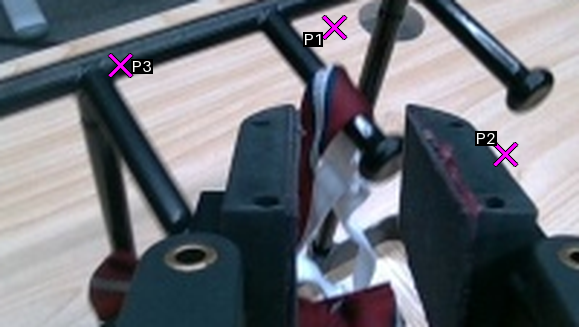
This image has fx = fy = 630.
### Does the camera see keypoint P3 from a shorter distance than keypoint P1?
Yes

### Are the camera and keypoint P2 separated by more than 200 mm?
Yes

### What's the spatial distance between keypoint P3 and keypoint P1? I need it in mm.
328 mm

